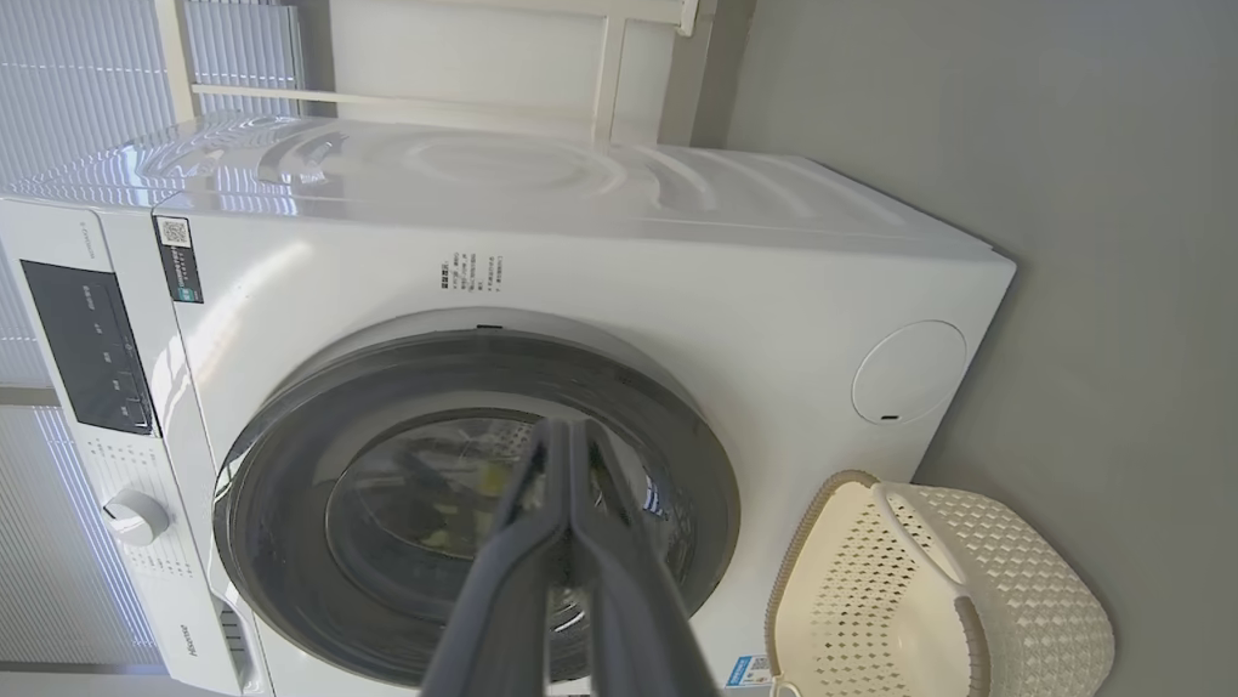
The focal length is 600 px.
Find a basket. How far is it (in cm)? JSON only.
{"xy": [936, 619], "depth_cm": 56.1}
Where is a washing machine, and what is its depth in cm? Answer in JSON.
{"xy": [333, 294], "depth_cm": 43.9}
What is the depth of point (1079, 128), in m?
0.41
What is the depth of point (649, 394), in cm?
43.6
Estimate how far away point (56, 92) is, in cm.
98.7
